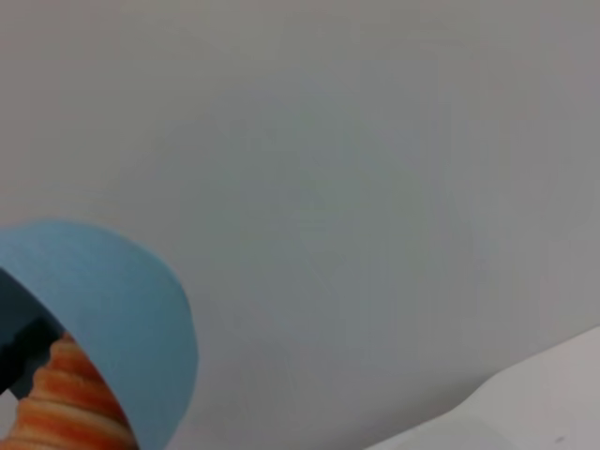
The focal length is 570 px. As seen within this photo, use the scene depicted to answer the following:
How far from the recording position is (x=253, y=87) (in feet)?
1.400

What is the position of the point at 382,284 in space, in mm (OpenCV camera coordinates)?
(64, 48, 470)

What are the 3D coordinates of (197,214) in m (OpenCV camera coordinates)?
(-0.093, -0.010, 0.482)

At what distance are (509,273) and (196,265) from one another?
262mm

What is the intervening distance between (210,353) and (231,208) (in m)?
0.153

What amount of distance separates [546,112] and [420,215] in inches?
4.47

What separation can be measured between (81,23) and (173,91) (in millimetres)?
90

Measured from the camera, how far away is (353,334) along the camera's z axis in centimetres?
49.6

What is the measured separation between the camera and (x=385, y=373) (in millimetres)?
506

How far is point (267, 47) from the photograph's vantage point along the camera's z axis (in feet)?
1.355

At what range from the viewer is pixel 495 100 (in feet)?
1.304

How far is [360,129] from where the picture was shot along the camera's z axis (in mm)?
423

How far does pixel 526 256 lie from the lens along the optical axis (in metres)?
0.439

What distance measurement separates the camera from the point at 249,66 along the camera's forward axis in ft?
1.382

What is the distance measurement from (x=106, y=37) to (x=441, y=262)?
12.40 inches

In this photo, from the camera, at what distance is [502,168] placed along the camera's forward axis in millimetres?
415

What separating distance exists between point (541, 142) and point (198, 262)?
0.293 metres

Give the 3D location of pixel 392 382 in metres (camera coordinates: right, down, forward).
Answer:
(0.077, 0.140, 0.509)
